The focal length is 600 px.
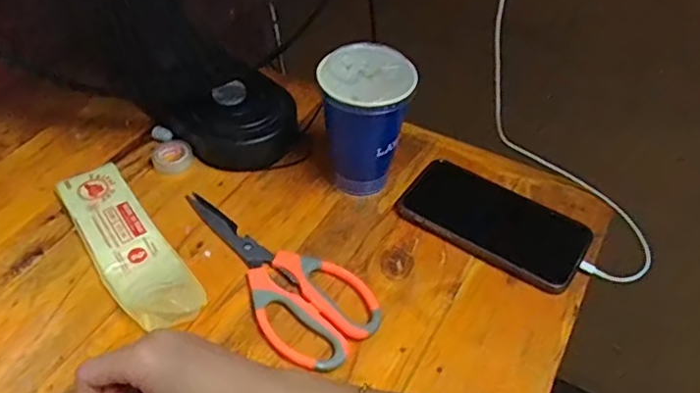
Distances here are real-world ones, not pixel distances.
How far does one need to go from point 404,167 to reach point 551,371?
23.3 cm

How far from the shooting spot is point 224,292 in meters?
0.461

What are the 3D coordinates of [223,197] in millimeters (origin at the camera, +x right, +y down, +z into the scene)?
(-114, 1, 535)

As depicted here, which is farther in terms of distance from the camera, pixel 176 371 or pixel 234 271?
pixel 234 271

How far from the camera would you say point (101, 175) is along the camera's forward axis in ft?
1.736

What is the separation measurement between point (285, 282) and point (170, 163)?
0.175 metres

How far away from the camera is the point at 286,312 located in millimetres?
454

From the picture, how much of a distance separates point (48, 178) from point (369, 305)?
12.44 inches

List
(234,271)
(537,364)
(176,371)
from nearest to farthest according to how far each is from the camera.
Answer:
(176,371), (537,364), (234,271)

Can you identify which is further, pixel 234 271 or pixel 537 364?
pixel 234 271

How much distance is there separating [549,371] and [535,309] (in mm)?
50

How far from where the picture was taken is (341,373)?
0.418 metres

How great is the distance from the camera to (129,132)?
0.584m

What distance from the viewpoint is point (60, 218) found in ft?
1.667

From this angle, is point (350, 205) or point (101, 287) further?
point (350, 205)

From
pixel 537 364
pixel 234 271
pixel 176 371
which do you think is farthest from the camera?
pixel 234 271

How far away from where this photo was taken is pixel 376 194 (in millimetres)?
539

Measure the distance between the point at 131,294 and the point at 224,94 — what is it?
0.695 feet

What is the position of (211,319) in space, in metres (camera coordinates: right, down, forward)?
(-0.104, 0.092, 0.448)

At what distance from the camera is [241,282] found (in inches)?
18.39

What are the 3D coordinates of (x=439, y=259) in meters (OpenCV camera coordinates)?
(0.073, 0.051, 0.497)

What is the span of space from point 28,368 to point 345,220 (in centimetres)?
26.4

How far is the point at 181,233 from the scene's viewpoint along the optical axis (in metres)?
0.503
